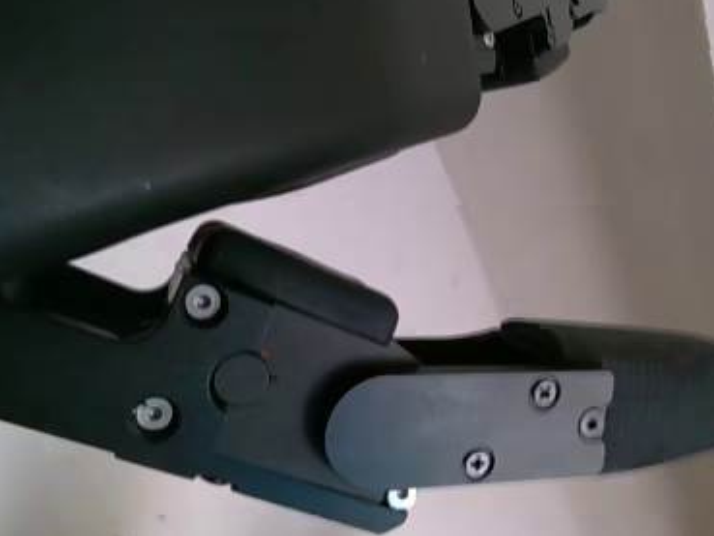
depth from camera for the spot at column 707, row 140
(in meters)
0.52 meters.
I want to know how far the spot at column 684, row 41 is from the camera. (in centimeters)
49 centimeters.
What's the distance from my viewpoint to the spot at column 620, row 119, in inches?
21 inches.
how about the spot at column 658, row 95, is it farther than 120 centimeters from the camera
Nope.
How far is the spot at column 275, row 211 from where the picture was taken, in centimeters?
39 centimeters.
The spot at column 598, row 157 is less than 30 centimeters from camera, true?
Nope.
